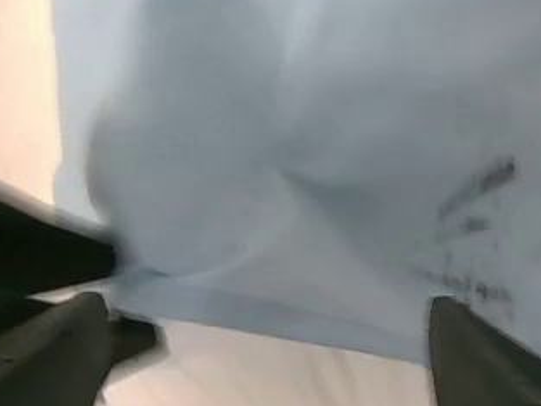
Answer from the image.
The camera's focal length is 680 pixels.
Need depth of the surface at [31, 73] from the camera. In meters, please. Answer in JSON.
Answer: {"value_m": 0.740}
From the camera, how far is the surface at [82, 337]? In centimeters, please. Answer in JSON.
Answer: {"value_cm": 13.2}
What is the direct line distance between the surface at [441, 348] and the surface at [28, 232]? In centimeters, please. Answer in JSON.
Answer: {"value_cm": 15.2}
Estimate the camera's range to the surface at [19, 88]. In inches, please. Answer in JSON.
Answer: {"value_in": 29.9}
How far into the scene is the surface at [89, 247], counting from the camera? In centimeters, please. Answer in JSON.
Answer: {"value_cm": 24.4}
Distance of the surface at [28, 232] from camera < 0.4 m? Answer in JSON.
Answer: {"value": true}
